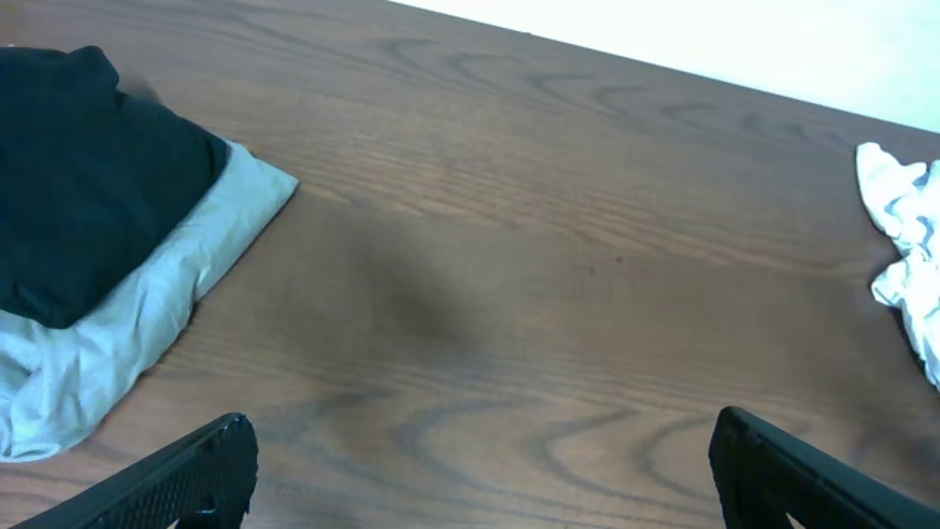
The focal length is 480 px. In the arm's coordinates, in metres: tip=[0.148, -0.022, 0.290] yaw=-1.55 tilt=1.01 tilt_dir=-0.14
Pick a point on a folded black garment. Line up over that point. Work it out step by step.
Folded black garment: at (74, 177)
Spot straight below the gripper: (369, 515)
Error right in the picture ≈ -0.222 m
Error up in the picture ≈ 0.190 m
Picture right, in the arm's axes = (cos(yaw), sin(yaw)) = (cos(-1.55), sin(-1.55)) = (0.021, -1.000)
Picture up, in the arm's axes = (-sin(yaw), cos(yaw)) = (1.000, 0.021)
Move = error right × picture right + error up × picture up = -0.222 × (0.021, -1.000) + 0.190 × (1.000, 0.021) = (0.185, 0.226) m
Target = tip + move = (0.148, -0.022) + (0.185, 0.226) = (0.333, 0.204) m
Distance to move = √(0.185² + 0.226²) = 0.292 m
Lined up before moving (within 0.02 m)? 0.292 ≥ 0.02, so no
